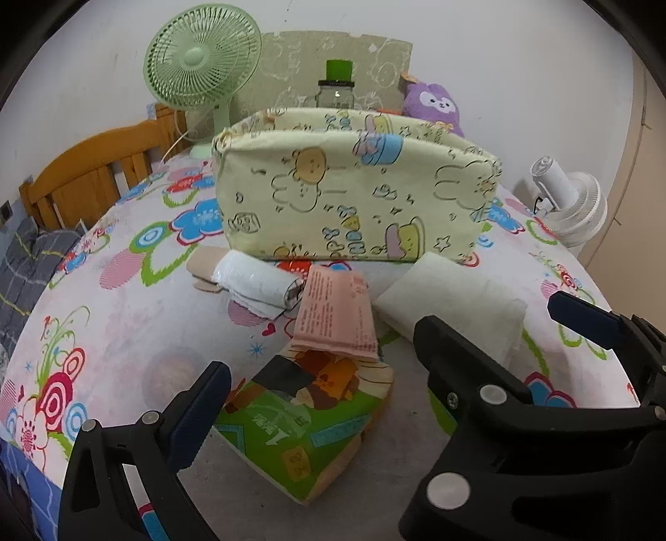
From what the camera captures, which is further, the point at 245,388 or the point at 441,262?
the point at 441,262

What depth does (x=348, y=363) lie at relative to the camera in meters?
0.11

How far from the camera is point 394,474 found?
97 mm

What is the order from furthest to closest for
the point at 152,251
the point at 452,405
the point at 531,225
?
the point at 531,225 → the point at 152,251 → the point at 452,405

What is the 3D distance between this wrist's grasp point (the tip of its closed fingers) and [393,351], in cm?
3.8

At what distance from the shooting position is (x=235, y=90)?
322 millimetres

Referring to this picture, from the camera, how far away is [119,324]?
0.14 m

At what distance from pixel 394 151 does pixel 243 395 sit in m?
0.15

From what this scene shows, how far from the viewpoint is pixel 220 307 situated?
162mm

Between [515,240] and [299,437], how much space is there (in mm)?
309

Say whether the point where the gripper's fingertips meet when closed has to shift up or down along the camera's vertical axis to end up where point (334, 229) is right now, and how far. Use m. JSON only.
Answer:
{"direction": "up", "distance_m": 0.077}

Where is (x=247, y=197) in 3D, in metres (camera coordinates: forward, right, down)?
(0.146, -0.055, -0.058)

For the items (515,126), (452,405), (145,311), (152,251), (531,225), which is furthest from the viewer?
(515,126)

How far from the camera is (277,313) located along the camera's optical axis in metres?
0.16

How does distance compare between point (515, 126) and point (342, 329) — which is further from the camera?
point (515, 126)

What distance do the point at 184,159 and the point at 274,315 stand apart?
0.48 m

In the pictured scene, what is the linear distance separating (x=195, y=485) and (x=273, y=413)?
6.3 centimetres

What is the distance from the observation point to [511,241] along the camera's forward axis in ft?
0.81

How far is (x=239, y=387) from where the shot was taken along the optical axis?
125 millimetres

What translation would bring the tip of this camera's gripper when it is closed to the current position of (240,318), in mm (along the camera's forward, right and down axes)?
(26, -61, -17)

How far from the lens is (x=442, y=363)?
7.3cm

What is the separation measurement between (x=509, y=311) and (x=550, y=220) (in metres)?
0.71

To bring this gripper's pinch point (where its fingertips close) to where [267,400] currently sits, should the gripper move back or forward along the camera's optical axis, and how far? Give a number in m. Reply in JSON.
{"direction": "back", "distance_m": 0.033}

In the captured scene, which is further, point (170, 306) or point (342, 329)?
point (170, 306)

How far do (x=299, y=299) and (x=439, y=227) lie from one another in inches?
4.49

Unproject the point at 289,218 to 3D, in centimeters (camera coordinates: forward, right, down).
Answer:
(16.3, -3.1, -4.8)

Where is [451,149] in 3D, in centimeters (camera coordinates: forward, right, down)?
(13.2, 7.3, -8.9)
